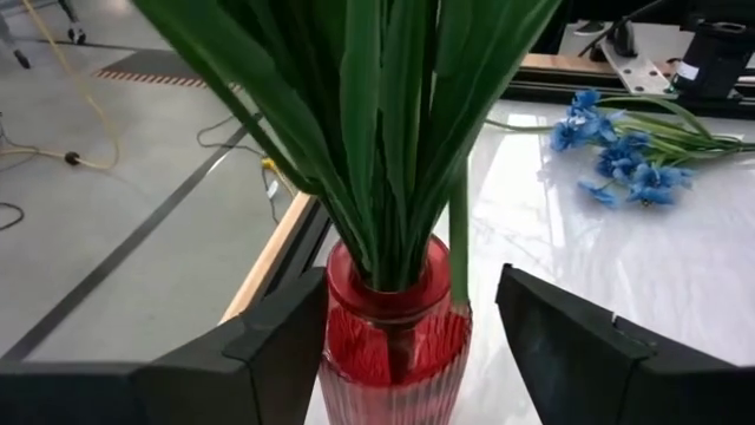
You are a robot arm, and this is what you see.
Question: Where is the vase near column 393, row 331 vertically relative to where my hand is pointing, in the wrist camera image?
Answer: Down: 0.5 centimeters.

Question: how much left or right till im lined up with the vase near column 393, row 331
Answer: Left: 0.7 centimeters.

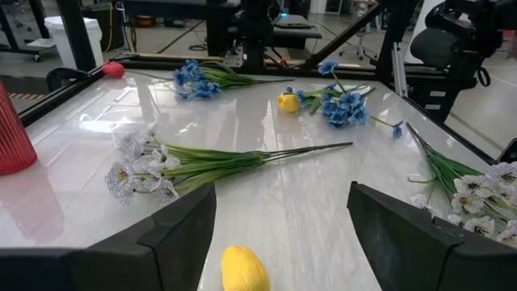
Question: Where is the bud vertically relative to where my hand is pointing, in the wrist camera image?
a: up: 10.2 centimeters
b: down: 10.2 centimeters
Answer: b

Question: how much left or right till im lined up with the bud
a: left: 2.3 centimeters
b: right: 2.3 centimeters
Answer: a

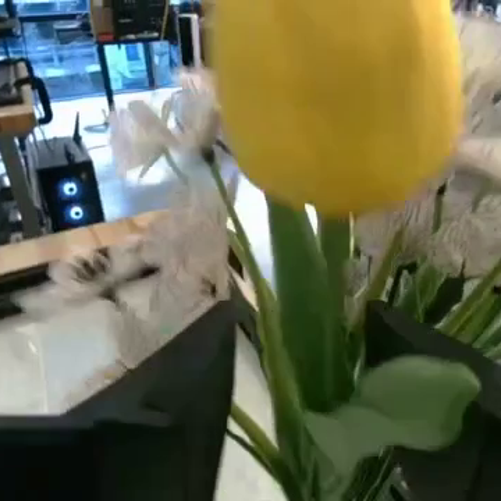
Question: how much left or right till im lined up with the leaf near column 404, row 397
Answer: Right: 1.5 centimeters.

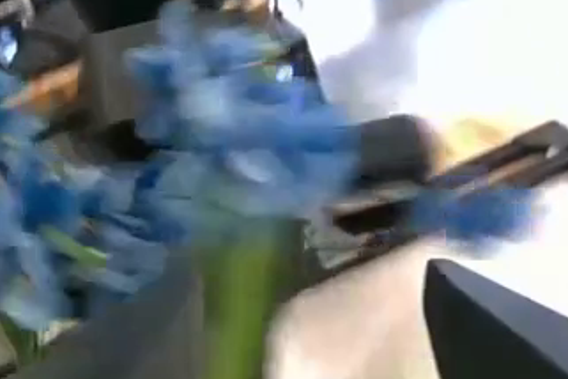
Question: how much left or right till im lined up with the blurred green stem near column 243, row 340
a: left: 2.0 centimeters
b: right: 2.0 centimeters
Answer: a

